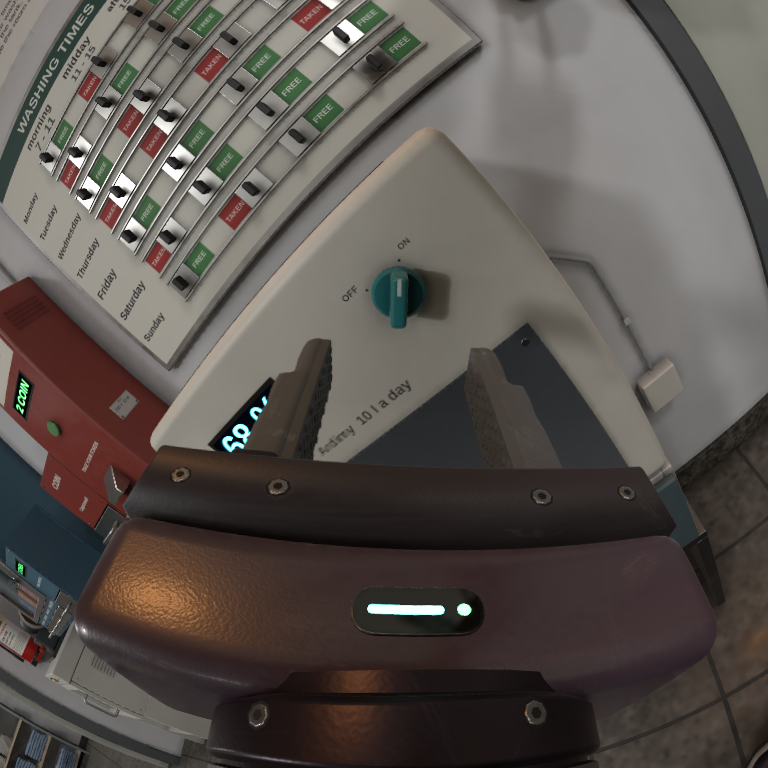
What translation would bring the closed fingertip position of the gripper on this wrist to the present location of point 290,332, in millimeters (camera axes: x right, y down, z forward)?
(-70, -27, 101)

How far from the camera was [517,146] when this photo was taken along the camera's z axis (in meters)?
0.458

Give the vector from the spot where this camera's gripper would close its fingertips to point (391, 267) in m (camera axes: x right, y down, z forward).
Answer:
(-0.002, -0.063, 0.072)

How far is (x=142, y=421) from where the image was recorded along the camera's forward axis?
0.619 m

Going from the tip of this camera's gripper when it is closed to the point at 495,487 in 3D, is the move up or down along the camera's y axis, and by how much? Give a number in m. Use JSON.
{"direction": "down", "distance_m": 0.028}

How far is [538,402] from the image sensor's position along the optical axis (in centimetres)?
28.6

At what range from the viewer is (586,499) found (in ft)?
0.229

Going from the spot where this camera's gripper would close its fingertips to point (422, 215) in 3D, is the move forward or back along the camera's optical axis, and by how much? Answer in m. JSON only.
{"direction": "forward", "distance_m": 0.059}

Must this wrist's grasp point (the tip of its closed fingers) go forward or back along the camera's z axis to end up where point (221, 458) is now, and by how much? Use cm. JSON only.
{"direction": "back", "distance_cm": 8.8}

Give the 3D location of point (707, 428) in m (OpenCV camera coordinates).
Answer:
(0.749, 0.103, 0.701)

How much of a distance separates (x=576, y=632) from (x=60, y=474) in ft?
2.993

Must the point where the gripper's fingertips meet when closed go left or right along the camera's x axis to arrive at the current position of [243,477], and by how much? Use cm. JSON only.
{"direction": "left", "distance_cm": 3.4}

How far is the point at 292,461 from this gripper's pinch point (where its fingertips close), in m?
0.093

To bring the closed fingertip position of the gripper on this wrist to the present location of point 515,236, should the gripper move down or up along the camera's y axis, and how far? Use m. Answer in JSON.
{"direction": "up", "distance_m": 0.084}

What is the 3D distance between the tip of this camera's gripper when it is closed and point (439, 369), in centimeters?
11.8

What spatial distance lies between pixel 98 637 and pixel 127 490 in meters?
0.741

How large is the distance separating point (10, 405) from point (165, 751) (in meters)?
2.259

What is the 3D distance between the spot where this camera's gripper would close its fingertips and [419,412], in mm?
133

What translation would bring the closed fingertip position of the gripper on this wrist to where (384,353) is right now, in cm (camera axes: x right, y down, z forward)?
(-0.6, -1.3, 10.8)

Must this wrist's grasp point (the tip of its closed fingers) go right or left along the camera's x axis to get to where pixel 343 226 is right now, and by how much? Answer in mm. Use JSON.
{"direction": "left", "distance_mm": 31}
